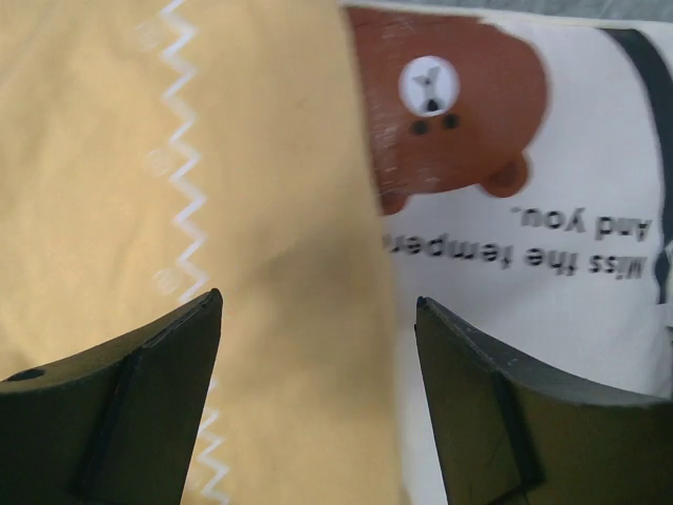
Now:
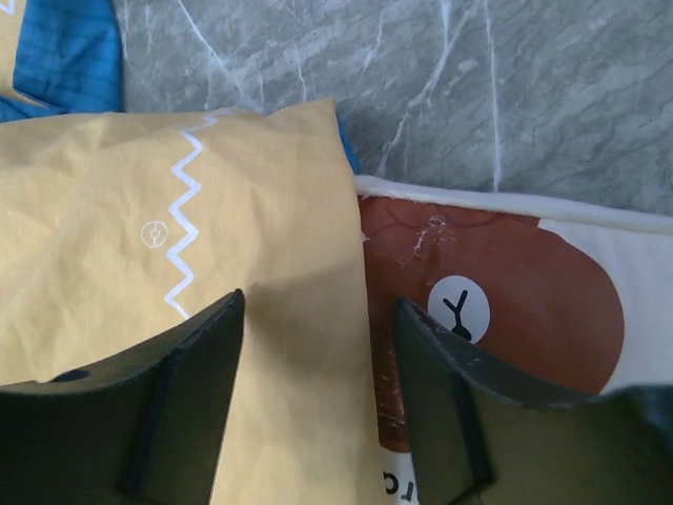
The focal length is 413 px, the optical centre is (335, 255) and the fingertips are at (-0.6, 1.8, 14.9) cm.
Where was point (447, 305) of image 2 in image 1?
[417, 82]
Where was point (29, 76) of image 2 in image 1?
out of view
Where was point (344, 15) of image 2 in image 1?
out of view
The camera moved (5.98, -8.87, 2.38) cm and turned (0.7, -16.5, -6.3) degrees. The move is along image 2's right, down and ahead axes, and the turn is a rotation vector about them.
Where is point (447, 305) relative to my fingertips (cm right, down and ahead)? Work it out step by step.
In image 1: (417, 82)
Lens distortion: small
Without the rotation = (417, 82) rotated by (-0.7, 16.5, 6.3) degrees = (572, 87)
Shift in y = 87 - 305 = -218 px
Pixels from centre = 87 - 255 = -168 px
Depth = (focal length * move down - pixels from centre * move ahead) / shift = (413 * (-8.87) - (-168) * 2.38) / (-218) = (-3663.31 - (-399.84)) / (-218) = -3263.47 / (-218) = 15.0 cm
Right of the camera = (x - centre x) * depth / focal length = (447 - 335) * 15.0 / 413 = 4.1 cm
Down from the camera = (y - centre y) * depth / focal length = (305 - 255) * 15.0 / 413 = 1.8 cm
From the fingertips = (right, down, depth) - fingertips = (4.1, 1.8, 15.0) - (-0.6, 1.8, 14.9) = (4.7, 0.0, 0.1) cm
Between the fingers? maybe
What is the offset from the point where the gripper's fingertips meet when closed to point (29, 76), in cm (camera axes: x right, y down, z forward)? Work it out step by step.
In image 1: out of view, so can't triangulate
Depth ≈ 24.7 cm
Right of the camera ≈ -18.5 cm
Down from the camera ≈ -10.9 cm
From the fingertips = (right, down, depth) - fingertips = (-18.5, -10.9, 24.7) - (-0.6, 1.8, 14.9) = (-17.9, -12.7, 9.8) cm
Between the fingers? no
